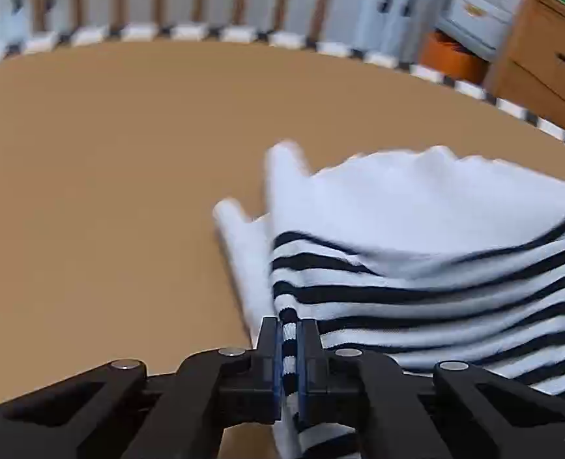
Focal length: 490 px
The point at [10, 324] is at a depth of 15.6 cm.
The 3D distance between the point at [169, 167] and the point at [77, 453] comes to 19.1 cm.
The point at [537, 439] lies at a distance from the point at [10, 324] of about 16.7 cm.
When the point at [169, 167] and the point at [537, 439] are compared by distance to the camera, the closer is the point at [537, 439].
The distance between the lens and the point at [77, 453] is 6.0 cm.
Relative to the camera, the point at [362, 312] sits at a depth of 18.2 cm.
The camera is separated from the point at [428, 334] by 18.1 cm.
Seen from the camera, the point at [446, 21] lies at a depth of 102.2 cm.
